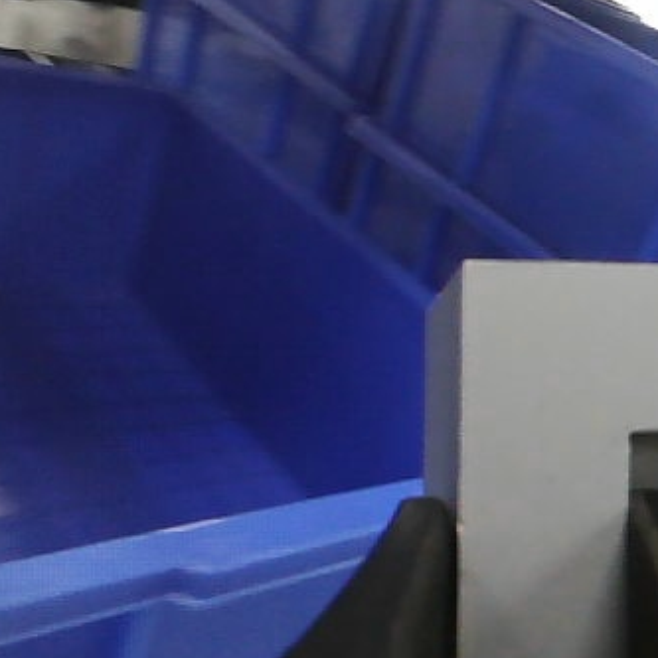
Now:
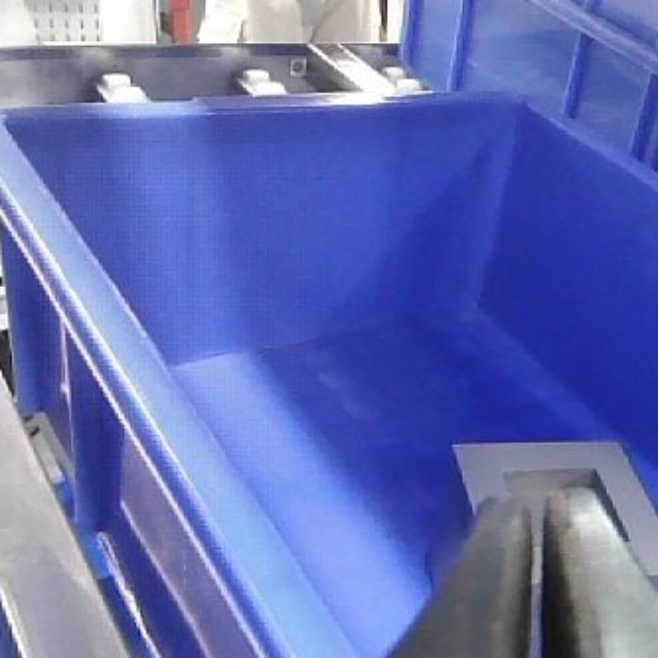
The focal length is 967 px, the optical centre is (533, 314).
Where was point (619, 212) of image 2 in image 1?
[242, 198]
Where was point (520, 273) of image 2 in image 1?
[161, 257]
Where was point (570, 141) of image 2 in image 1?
[210, 135]
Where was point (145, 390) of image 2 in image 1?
out of view
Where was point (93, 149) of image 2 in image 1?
out of view
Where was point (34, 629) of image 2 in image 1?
out of view
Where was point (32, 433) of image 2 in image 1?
out of view
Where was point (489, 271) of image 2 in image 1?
[136, 256]
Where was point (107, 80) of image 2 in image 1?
out of view
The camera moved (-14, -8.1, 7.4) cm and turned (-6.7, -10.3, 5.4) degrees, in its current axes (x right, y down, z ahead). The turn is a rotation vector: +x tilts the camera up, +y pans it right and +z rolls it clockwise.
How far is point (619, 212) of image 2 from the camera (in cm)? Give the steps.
Match in image 1: (242, 198)
Lens distortion: small
Corrected for the turn = (242, 198) rotated by (6.7, 10.3, -5.4) degrees = (405, 107)
Shift in x = 405 - 619 = -214 px
Pixels from centre = 405 - 533 = -128 px
Depth = (focal length * move right - pixels from centre * move ahead) / shift = (967 * (-14) - (-128) * 7.4) / (-214) = (-13538 - (-947.2)) / (-214) = -12590.8 / (-214) = 58.8 cm
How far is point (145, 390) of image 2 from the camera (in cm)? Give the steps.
Match in image 1: out of view, so can't triangulate
Estimated depth ~ 32.4 cm
